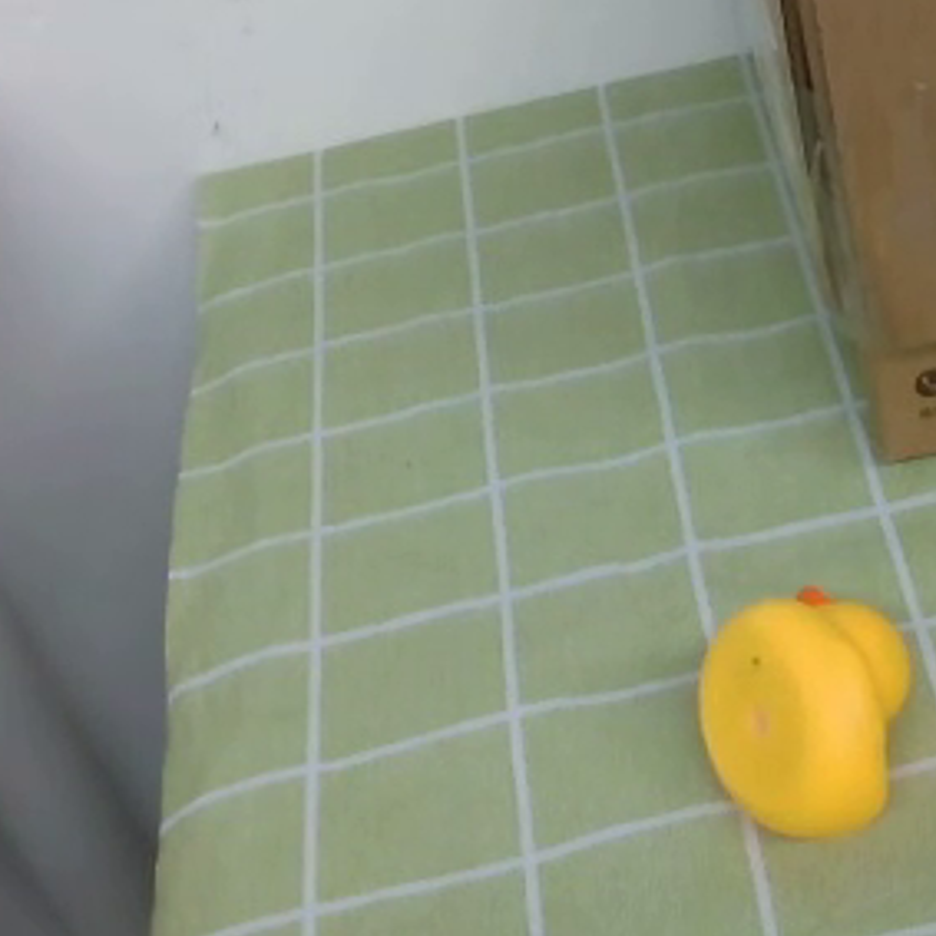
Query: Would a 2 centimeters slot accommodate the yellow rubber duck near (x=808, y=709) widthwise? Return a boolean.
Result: False
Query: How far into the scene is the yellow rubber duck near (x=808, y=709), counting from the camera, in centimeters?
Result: Roughly 41.1 centimeters
